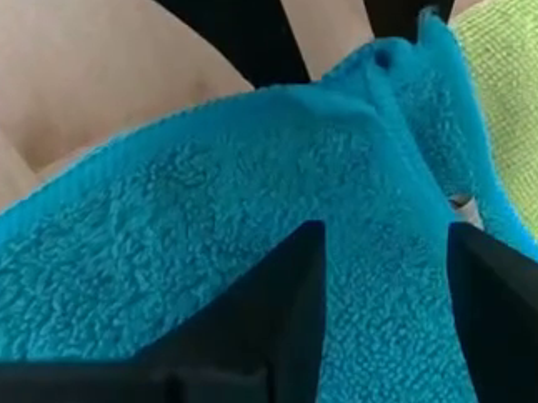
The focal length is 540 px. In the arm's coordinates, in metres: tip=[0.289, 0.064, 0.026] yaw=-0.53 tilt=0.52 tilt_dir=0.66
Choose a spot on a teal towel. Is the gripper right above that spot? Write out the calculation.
Teal towel: pixel (382, 210)
Where the gripper would land: (377, 242)
Gap right in the image ≈ 0.000 m
Gap up in the image ≈ 0.007 m
Image right, in the arm's axes = (cos(yaw), sin(yaw)) = (cos(-0.53), sin(-0.53)) = (0.863, -0.506)
Image up, in the arm's axes = (-sin(yaw), cos(yaw)) = (0.506, 0.863)
Move = gap right × image right + gap up × image up = 0.000 × (0.863, -0.506) + 0.007 × (0.506, 0.863) = (0.004, 0.006) m
Target = tip + move = (0.289, 0.064) + (0.004, 0.006) = (0.293, 0.070) m
Distance to move = √(0.004² + 0.006²) = 0.007 m
Lined up (within 0.02 m)? 0.007 < 0.02, so yes
